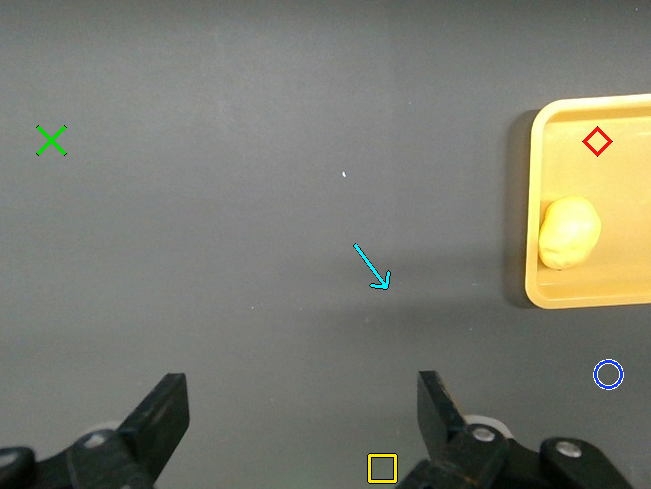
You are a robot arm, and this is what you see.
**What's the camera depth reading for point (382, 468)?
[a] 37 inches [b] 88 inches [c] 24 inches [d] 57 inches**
c

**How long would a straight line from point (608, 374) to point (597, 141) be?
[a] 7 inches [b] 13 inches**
b

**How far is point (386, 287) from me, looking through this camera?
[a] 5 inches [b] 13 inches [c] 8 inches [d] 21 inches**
d

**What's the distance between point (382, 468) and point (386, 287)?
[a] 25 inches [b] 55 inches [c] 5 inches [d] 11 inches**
d

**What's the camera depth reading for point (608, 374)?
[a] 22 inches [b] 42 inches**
a

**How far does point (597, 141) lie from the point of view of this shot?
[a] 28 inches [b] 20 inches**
b

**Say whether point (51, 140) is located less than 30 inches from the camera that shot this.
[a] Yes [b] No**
a

